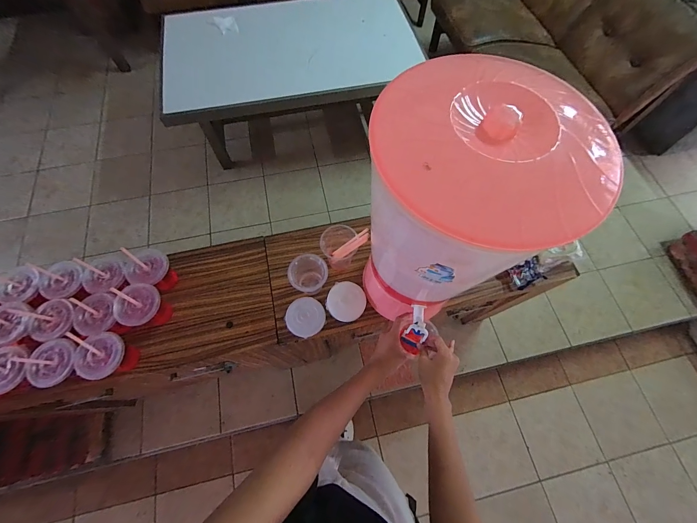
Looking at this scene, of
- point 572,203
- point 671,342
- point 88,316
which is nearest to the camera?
point 572,203

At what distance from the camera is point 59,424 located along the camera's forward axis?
852 millimetres

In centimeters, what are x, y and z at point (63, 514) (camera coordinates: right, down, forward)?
(-101.6, 90.0, 106.9)

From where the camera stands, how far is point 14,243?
1.321 metres

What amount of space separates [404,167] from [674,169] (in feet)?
6.773

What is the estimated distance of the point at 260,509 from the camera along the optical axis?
27.7 cm

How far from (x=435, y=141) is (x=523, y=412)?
4.520 feet

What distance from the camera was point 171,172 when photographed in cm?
156.2

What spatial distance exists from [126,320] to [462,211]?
689mm

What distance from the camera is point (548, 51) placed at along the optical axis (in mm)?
1409

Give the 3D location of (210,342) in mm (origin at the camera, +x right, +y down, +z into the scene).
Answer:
(-326, 190, 706)

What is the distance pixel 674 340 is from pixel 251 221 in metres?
2.010

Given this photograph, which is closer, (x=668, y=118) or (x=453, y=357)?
(x=453, y=357)

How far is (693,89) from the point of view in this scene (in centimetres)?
133.3

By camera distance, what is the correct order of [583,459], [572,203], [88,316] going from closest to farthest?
1. [572,203]
2. [88,316]
3. [583,459]

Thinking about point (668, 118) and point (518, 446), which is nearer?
point (518, 446)

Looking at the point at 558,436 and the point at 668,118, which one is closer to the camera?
the point at 558,436

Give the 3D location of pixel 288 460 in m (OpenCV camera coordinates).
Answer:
(-0.067, 0.222, 0.334)

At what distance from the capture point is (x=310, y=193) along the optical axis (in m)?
1.539

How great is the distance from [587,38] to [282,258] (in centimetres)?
172.9

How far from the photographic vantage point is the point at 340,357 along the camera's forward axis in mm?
1258

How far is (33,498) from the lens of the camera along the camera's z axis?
1060 millimetres

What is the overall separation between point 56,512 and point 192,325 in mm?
1050
